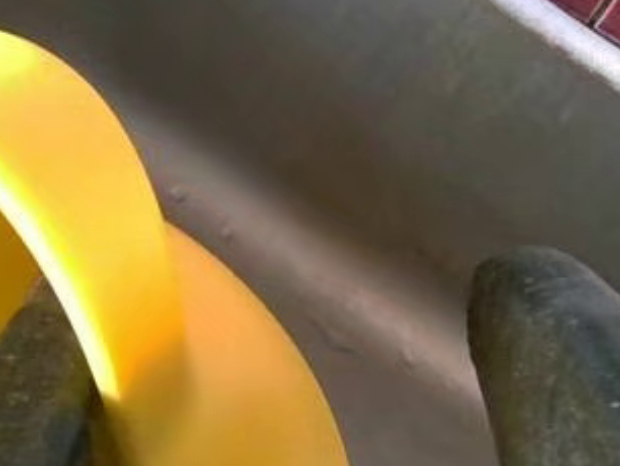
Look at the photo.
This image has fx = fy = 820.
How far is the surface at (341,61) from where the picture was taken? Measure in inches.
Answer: 11.1 in.
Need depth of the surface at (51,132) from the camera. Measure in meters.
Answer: 0.068 m.
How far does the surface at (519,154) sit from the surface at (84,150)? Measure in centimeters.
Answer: 22.3 cm.
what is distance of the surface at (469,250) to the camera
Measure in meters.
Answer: 0.302 m.
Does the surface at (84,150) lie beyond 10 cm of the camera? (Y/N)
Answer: N.
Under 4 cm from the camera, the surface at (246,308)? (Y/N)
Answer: N.
